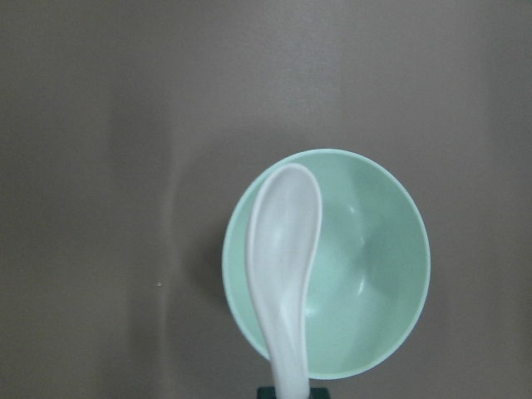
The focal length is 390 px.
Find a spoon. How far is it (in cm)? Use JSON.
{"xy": [285, 219], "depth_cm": 18.2}
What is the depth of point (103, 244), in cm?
24.5
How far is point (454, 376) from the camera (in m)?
0.305
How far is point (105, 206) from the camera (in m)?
0.249
